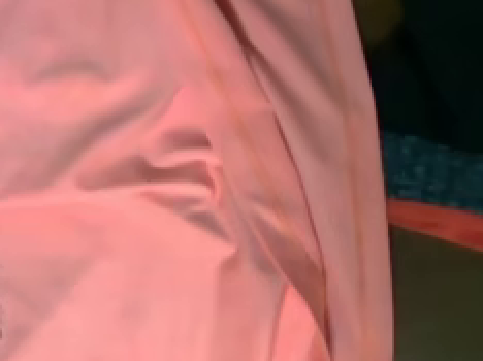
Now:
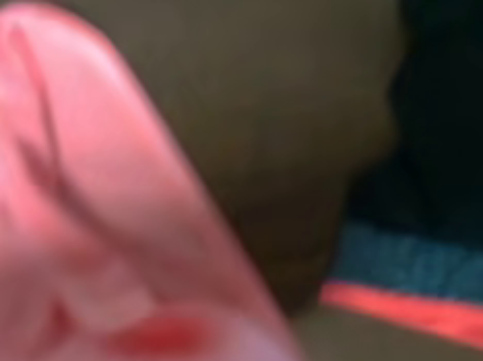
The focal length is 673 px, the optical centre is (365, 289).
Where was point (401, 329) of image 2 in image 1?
[399, 230]
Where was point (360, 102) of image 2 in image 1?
out of view
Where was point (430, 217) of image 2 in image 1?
[435, 118]
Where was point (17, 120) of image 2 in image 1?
out of view
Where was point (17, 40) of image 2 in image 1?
out of view
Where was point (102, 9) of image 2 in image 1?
out of view
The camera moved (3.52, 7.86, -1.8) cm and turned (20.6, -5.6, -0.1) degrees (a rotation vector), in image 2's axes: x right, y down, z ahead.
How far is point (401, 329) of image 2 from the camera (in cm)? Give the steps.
In image 1: (399, 230)
Lens distortion: small
Without the rotation = (399, 230) rotated by (-20.6, 5.6, 0.1) degrees = (468, 478)
Shift in y = 478 - 329 = 149 px
Pixels from centre = 478 - 289 = 189 px
Depth = (focal length × move down - pixels from centre × move ahead) / shift = (673 × 7.86 - 189 × (-1.8)) / 149 = (5289.78 - (-340.2)) / 149 = 5629.98 / 149 = 37.8 cm
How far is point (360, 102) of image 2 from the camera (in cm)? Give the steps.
In image 1: out of view, so can't triangulate
Estimated depth ≈ 40.4 cm
